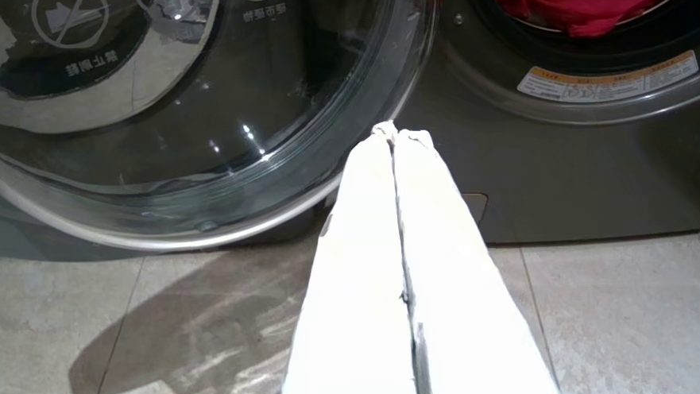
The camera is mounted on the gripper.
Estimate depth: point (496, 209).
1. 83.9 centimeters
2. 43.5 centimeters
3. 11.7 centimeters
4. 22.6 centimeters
1.

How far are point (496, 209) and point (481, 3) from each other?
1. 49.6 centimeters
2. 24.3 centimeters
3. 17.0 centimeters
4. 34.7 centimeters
4.

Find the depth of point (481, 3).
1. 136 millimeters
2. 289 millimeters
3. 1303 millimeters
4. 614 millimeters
4.

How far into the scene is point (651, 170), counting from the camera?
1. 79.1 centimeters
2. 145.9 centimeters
1.

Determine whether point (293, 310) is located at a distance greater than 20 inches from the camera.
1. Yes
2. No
1.

